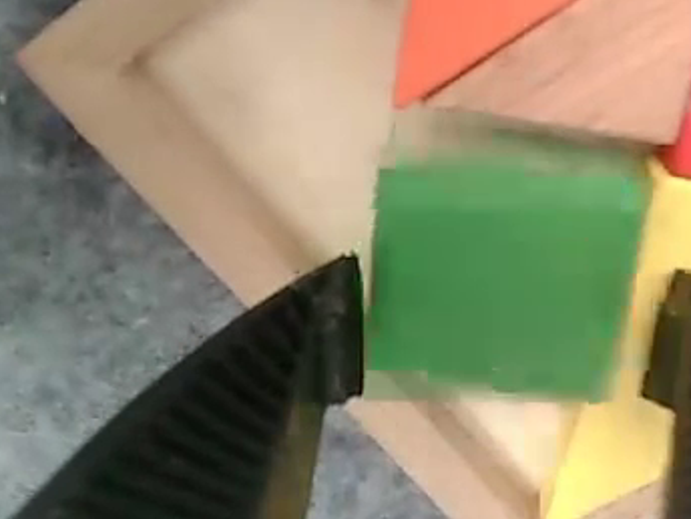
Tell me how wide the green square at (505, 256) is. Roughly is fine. approx. 0.03 m
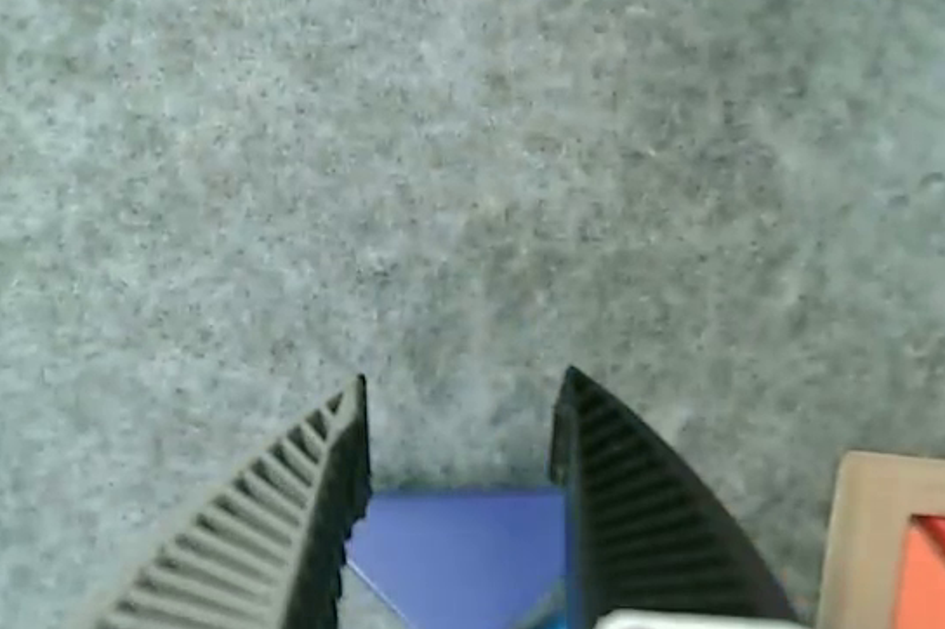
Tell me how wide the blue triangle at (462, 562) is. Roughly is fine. approx. 0.03 m
